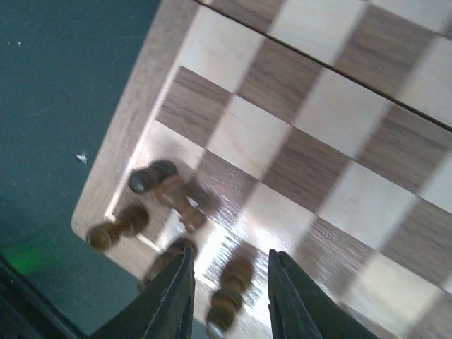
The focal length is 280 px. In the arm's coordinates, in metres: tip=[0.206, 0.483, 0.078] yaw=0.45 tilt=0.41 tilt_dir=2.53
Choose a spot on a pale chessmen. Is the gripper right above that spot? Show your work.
Pale chessmen: pixel (171, 192)
Where the gripper would land: (248, 229)
Offset right in the picture ≈ -0.033 m
Offset up in the picture ≈ 0.021 m
Picture right, in the arm's axes = (cos(yaw), sin(yaw)) = (cos(0.45), sin(0.45)) = (0.900, 0.435)
Picture up, in the arm's axes = (-sin(yaw), cos(yaw)) = (-0.435, 0.900)
Move = offset right × picture right + offset up × picture up = -0.033 × (0.900, 0.435) + 0.021 × (-0.435, 0.900) = (-0.039, 0.005) m
New position = tip + move = (0.206, 0.483) + (-0.039, 0.005) = (0.167, 0.488) m
Distance to move = √((-0.039)² + 0.005²) = 0.039 m
Lined up (within 0.02 m)? 0.039 ≥ 0.02, so no
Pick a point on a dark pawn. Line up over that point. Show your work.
Dark pawn: pixel (145, 179)
Where the gripper would land: (248, 229)
Offset right in the picture ≈ -0.041 m
Offset up in the picture ≈ 0.028 m
Picture right, in the arm's axes = (cos(yaw), sin(yaw)) = (cos(0.45), sin(0.45)) = (0.900, 0.435)
Picture up, in the arm's axes = (-sin(yaw), cos(yaw)) = (-0.435, 0.900)
Move = offset right × picture right + offset up × picture up = -0.041 × (0.900, 0.435) + 0.028 × (-0.435, 0.900) = (-0.049, 0.007) m
New position = tip + move = (0.206, 0.483) + (-0.049, 0.007) = (0.157, 0.490) m
Distance to move = √((-0.049)² + 0.007²) = 0.049 m
Lined up before moving (within 0.02 m)? 0.049 ≥ 0.02, so no
